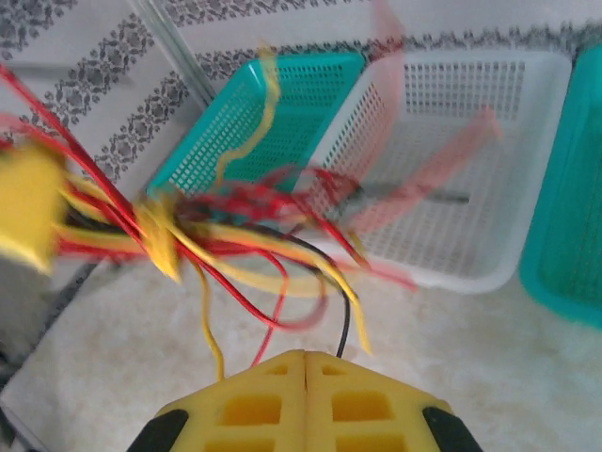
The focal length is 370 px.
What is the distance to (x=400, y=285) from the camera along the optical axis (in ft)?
1.532

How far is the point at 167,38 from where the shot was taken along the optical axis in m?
0.789

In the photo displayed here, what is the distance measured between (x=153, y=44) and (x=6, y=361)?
2.654 ft

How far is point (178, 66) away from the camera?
0.836 metres

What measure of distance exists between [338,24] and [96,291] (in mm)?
630

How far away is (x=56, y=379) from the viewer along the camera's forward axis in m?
0.581

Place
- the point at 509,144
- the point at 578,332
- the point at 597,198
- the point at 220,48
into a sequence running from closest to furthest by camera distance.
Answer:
the point at 578,332, the point at 597,198, the point at 509,144, the point at 220,48

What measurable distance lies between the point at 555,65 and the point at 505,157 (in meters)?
0.120

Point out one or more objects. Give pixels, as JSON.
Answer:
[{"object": "blurred wires", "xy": [247, 227]}]

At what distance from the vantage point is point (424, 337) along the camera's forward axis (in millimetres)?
422

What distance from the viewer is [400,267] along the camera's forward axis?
366mm

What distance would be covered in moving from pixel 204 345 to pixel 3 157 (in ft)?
1.430

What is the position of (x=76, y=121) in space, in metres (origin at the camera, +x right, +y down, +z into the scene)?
(-0.425, -0.204, 0.693)

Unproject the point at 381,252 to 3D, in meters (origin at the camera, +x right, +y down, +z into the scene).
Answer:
(0.107, 0.030, 0.495)

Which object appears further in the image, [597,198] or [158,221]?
[597,198]

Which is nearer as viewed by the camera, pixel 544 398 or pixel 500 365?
pixel 544 398

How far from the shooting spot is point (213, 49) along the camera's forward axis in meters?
0.791

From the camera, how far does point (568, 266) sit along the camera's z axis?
403 mm
